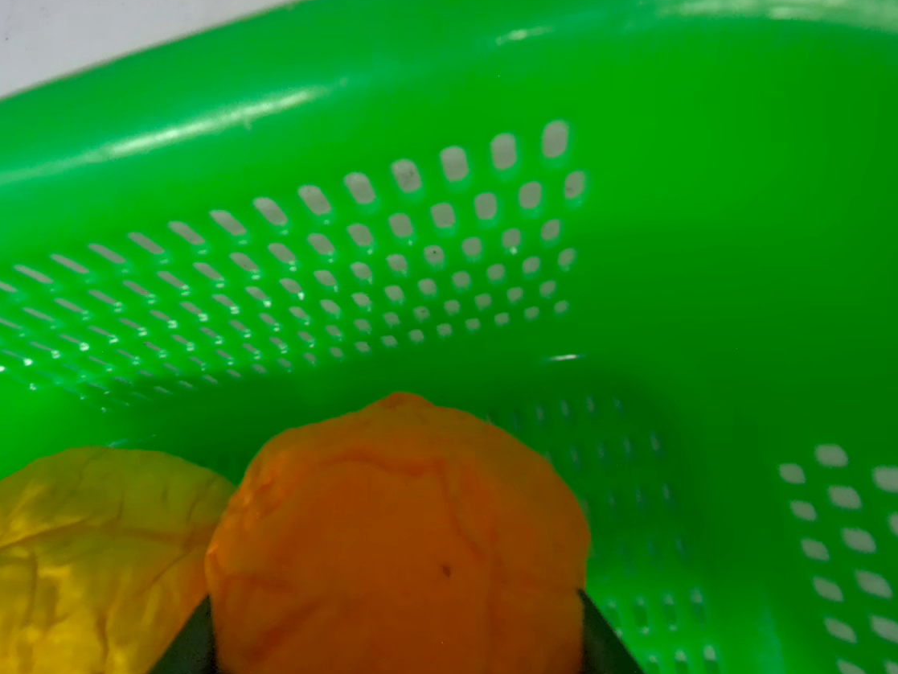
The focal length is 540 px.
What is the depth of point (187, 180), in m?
0.078
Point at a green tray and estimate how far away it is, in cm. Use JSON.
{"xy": [706, 180], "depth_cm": 8.1}
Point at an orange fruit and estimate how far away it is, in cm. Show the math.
Pixel: (400, 545)
Endpoints: (211, 596), (577, 596)
Size in pixels = 577 − 211 = 366 px
True size ≈ 5.3 cm
Depth = focal length × true size ÷ size in pixels = 540 × 5.3 ÷ 366 = 7.8 cm
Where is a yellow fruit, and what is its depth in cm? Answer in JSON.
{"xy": [57, 589], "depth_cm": 9.4}
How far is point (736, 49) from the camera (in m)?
0.063
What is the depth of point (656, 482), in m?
0.136
